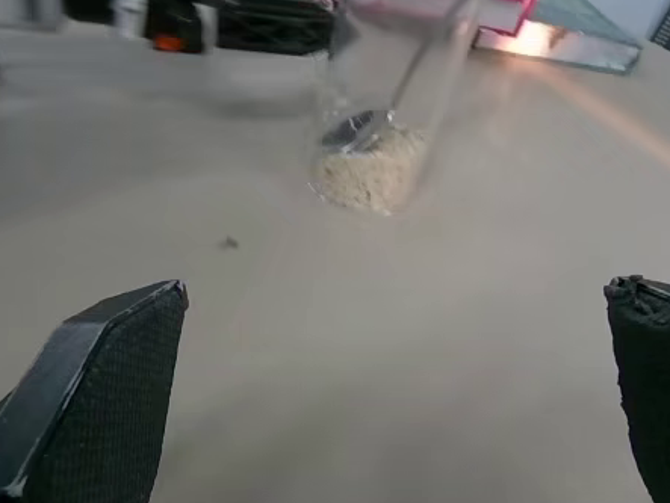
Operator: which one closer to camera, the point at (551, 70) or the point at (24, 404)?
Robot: The point at (24, 404)
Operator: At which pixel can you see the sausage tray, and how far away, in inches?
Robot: Sausage tray not visible
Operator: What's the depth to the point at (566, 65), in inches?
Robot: Around 21.0 inches
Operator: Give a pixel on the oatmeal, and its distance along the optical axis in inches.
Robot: (371, 177), 11.7 inches
